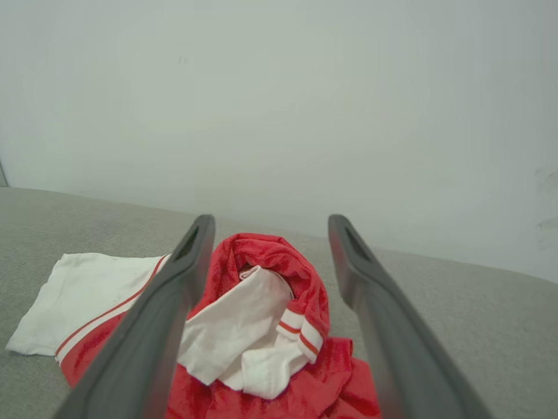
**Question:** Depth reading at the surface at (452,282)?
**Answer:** 370 mm

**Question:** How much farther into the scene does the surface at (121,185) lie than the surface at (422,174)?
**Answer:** 165 mm

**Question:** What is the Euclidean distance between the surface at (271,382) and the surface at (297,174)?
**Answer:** 465 mm

